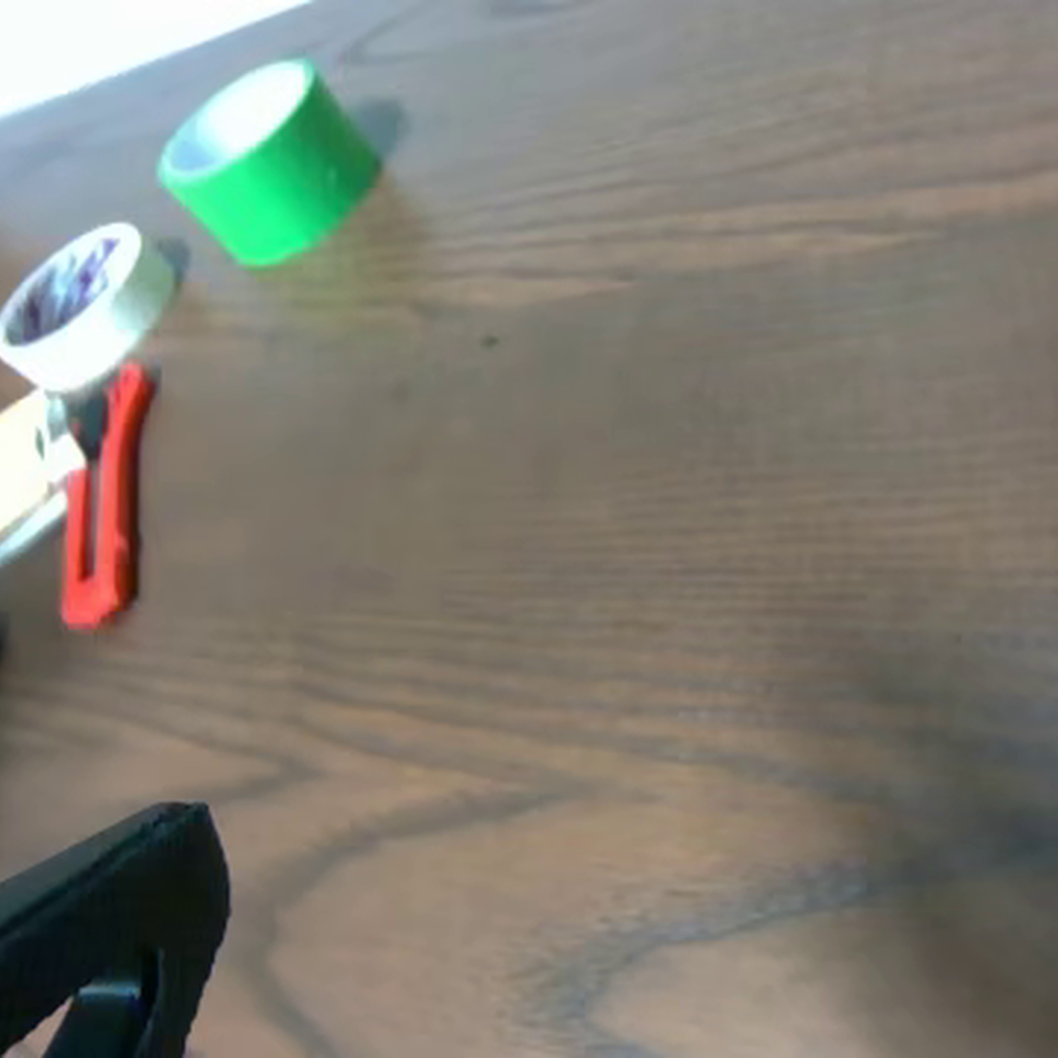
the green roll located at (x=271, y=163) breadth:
8.1 cm.
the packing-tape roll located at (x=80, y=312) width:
8.2 cm.
